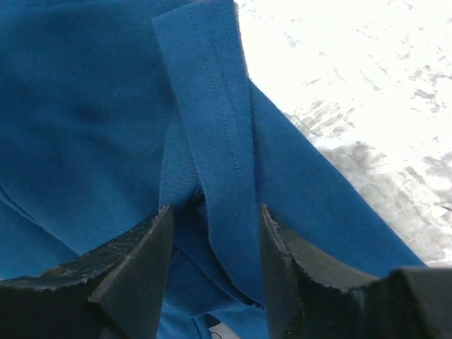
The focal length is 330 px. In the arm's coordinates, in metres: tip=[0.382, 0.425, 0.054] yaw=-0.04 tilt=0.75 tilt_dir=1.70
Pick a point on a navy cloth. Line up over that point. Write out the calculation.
Navy cloth: at (106, 103)
Spot straight below the gripper: (213, 213)
Gap right in the picture: about -0.061 m
Gap up in the picture: about 0.052 m
Picture right, in the arm's axes = (cos(yaw), sin(yaw)) = (cos(-0.04), sin(-0.04)) = (0.999, -0.040)
Picture up, in the arm's axes = (-sin(yaw), cos(yaw)) = (0.040, 0.999)
Move = gap right * picture right + gap up * picture up = -0.061 * (0.999, -0.040) + 0.052 * (0.040, 0.999) = (-0.059, 0.054) m
Goal = tip + move = (0.382, 0.425) + (-0.059, 0.054) = (0.323, 0.479) m
Distance to move = sqrt((-0.059)^2 + 0.054^2) = 0.080 m
Lined up already (within 0.02 m)? 0.080 >= 0.02, so no
